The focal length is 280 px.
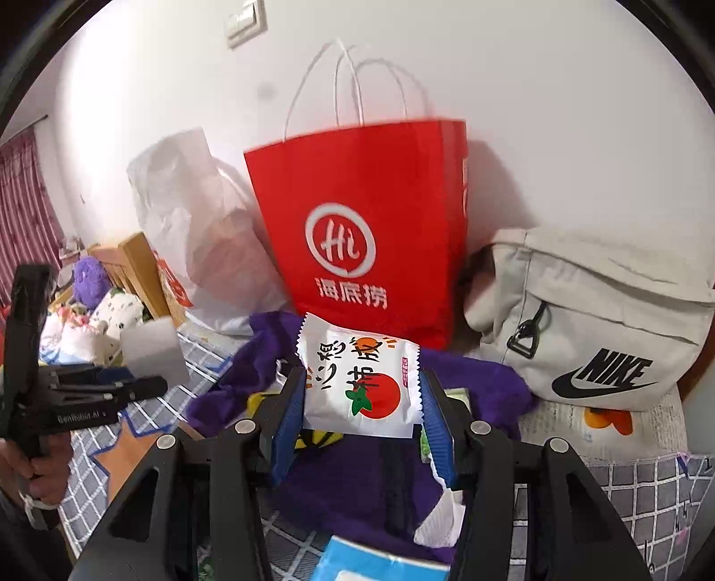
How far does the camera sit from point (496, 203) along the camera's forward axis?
29.9 cm

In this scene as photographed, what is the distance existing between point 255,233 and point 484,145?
1.236 ft

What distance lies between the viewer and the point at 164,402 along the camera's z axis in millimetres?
319

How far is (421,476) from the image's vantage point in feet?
0.71

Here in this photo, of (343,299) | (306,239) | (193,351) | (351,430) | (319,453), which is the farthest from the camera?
(193,351)

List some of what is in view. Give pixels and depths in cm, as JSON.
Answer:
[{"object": "grey Nike bag", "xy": [595, 313], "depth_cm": 18.9}, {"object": "white snack packet", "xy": [362, 380], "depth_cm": 11.5}, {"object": "foam block", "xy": [152, 353], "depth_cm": 15.9}, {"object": "red paper bag", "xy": [362, 233], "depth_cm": 26.5}]

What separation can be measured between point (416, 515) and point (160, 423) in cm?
35.4

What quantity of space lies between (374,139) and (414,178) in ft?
0.16

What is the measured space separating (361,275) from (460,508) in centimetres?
24.4

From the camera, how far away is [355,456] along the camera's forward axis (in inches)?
9.60

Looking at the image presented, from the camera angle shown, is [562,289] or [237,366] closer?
[562,289]

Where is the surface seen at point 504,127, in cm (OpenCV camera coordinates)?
(16.3, -20.4, 23.8)

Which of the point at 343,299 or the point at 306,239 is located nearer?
the point at 306,239

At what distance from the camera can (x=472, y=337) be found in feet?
1.16

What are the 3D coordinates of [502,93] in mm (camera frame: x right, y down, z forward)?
(158, -239, 213)

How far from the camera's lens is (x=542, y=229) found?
0.702 feet

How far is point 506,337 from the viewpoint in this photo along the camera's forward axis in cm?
26.3

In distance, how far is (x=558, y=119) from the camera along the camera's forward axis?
0.654ft
